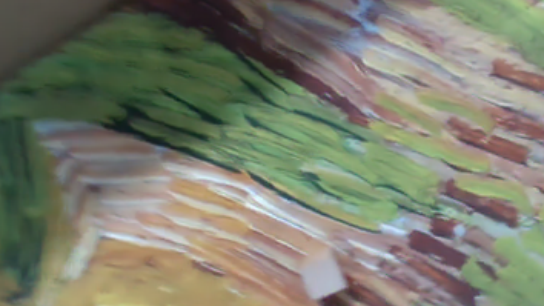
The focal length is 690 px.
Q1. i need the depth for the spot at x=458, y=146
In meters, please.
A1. 0.385

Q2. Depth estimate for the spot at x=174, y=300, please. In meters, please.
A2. 0.391

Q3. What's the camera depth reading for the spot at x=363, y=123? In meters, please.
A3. 0.385

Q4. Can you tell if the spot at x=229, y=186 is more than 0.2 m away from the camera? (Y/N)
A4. Y

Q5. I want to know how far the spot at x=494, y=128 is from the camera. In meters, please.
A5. 0.384

